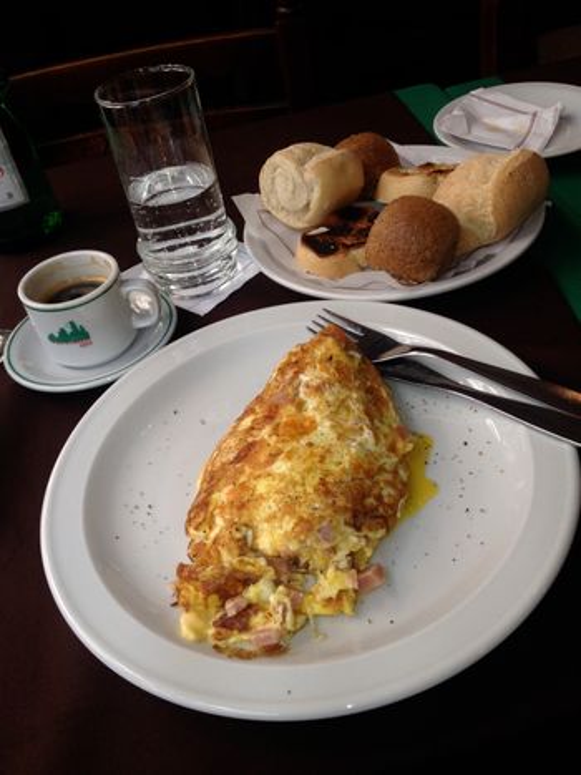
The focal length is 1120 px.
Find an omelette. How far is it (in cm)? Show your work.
Location: (294, 502)
Edges: (224, 651), (361, 355)
Apparent size = √((361 − 224)² + (651 − 355)²) = 326 px
Real size ≈ 15.9 cm
Distance = focal length × real size ÷ apparent size = 1120 × 15.9 ÷ 326 = 54.6 cm
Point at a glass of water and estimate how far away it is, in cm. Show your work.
Location: (170, 178)
Edges: (138, 68), (201, 294)
Apparent size = √((201 − 138)² + (294 − 68)²) = 235 px
Real size ≈ 15.1 cm
Distance = focal length × real size ÷ apparent size = 1120 × 15.1 ÷ 235 = 72.0 cm
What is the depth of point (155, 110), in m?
0.703
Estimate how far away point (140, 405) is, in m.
0.621
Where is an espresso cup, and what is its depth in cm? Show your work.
Location: (87, 307)
Edges: (19, 294), (158, 319)
Apparent size = √((158 − 19)² + (319 − 294)²) = 141 px
Real size ≈ 8.2 cm
Distance = focal length × real size ÷ apparent size = 1120 × 8.2 ÷ 141 = 65.1 cm
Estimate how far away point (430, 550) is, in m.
0.535
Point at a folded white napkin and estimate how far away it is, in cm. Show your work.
Location: (218, 294)
Edges: (123, 276), (258, 272)
Apparent size = √((258 − 123)² + (276 − 272)²) = 135 px
Real size ≈ 8.6 cm
Distance = focal length × real size ÷ apparent size = 1120 × 8.6 ÷ 135 = 71.3 cm
